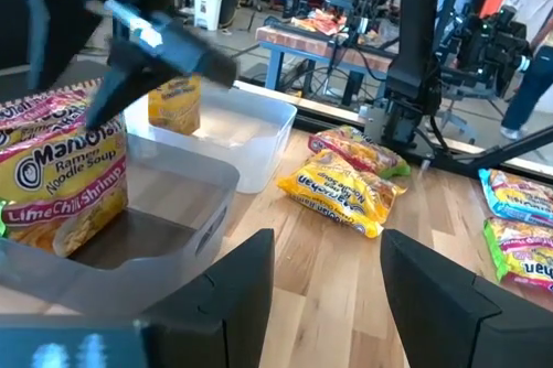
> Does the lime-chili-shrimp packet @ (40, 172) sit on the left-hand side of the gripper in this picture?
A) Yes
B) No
A)
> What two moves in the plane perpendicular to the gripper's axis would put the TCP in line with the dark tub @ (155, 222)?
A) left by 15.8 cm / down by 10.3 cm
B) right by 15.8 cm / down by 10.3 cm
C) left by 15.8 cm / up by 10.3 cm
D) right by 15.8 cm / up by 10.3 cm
A)
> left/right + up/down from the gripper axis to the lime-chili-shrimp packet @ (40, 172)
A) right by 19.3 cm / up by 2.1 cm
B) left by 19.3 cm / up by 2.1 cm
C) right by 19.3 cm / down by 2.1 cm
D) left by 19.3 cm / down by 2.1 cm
D)
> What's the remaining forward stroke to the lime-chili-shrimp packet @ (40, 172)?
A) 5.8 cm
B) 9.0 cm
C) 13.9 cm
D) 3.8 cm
C)
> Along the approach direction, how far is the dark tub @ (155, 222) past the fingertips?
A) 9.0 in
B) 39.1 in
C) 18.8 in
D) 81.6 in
A)
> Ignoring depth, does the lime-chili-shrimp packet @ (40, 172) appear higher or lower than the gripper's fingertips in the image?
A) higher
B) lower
A)
